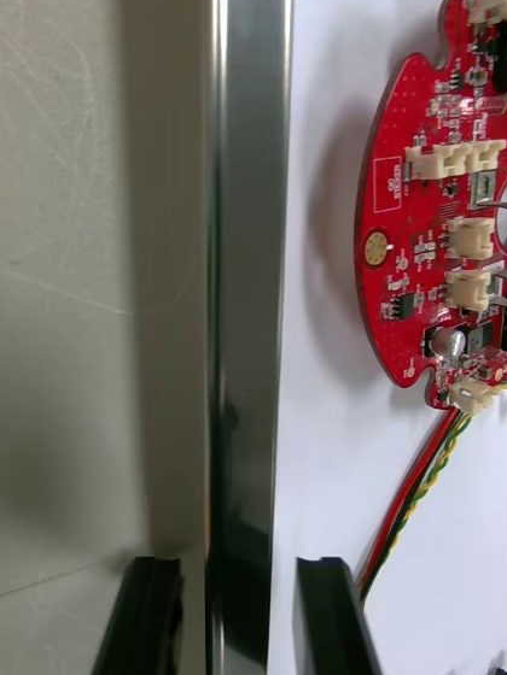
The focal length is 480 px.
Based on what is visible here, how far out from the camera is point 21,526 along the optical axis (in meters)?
0.09

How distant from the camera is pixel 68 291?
8.4cm

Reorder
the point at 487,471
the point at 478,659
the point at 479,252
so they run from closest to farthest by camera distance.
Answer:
the point at 479,252, the point at 487,471, the point at 478,659

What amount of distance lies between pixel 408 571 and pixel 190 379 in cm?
10.8

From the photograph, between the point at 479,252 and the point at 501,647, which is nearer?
the point at 479,252

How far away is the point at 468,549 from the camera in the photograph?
166 millimetres

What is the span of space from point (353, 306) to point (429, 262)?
0.76 inches

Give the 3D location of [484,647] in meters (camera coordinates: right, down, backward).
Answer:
(0.094, 0.126, -0.192)

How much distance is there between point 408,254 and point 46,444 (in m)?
0.08

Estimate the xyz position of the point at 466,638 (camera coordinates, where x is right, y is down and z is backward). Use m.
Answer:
(0.082, 0.117, -0.183)

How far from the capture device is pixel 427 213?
4.03 inches

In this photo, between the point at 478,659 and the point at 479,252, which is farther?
the point at 478,659

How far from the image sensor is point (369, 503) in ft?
0.44

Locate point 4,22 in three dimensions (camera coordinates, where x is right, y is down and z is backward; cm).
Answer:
(-3.7, -4.7, -7.0)

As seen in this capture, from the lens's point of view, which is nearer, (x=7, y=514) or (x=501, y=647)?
(x=7, y=514)

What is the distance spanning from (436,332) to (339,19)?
0.226 feet

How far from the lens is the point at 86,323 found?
0.283 feet

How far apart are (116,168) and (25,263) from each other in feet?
0.07

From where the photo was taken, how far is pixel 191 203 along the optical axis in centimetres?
8.9

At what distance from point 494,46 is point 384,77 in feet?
0.07

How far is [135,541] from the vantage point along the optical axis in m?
0.10

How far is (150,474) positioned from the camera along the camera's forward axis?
100mm

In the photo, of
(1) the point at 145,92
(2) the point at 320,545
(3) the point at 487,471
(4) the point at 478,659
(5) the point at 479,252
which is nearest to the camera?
(1) the point at 145,92
